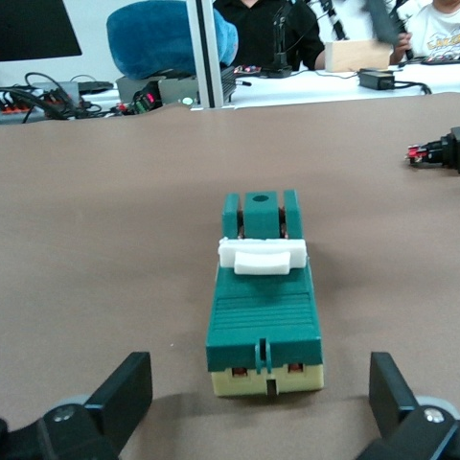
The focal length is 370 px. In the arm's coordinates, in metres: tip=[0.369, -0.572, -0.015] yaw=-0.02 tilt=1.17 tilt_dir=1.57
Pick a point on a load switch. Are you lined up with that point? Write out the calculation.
Load switch: at (264, 310)
Spot straight below the gripper: (260, 374)
Offset right in the picture ≈ 0.004 m
Offset up in the picture ≈ 0.005 m
Picture right, in the arm's axes = (cos(yaw), sin(yaw)) = (cos(-0.02), sin(-0.02)) = (1.000, -0.020)
Picture up, in the arm's axes = (-sin(yaw), cos(yaw)) = (0.020, 1.000)
Move = offset right × picture right + offset up × picture up = 0.004 × (1.000, -0.020) + 0.005 × (0.020, 1.000) = (0.004, 0.005) m
Target = tip + move = (0.369, -0.572) + (0.004, 0.005) = (0.373, -0.567) m
Distance to move = √(0.004² + 0.005²) = 0.006 m
Lined up (within 0.02 m)? 0.006 < 0.02, so yes
